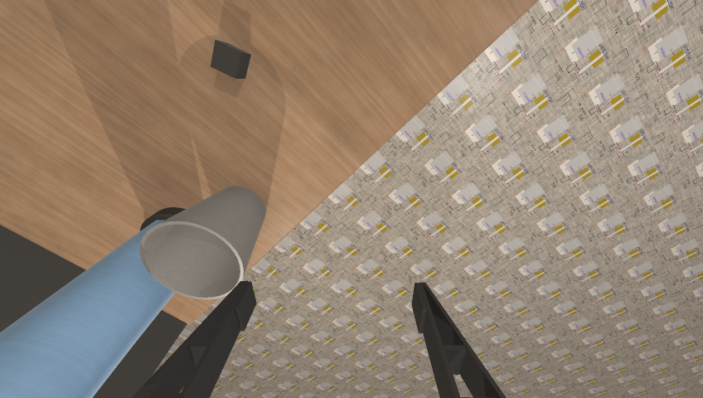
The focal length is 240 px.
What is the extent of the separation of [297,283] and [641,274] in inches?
69.51

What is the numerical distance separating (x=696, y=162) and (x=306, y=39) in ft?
5.291

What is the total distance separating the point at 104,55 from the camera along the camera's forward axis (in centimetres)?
24.2

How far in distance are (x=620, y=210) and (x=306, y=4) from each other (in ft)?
4.973

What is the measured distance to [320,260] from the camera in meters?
1.223

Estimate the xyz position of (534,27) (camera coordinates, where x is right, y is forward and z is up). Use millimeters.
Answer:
(590, 787, 553)

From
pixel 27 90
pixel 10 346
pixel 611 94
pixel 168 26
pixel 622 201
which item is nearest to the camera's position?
pixel 10 346

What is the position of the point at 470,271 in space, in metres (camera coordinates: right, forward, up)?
(0.607, 1.243, -0.370)

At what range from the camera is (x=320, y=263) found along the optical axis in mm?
1230

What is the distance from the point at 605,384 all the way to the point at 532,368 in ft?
1.907

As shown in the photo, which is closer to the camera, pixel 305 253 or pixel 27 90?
pixel 27 90

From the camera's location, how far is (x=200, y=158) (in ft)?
0.946

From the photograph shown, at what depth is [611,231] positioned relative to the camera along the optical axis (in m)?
1.128

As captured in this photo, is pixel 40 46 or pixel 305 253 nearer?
pixel 40 46

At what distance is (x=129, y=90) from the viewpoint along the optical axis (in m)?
0.256

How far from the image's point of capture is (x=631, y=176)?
1007mm

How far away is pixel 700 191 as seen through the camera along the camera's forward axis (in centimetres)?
103.5
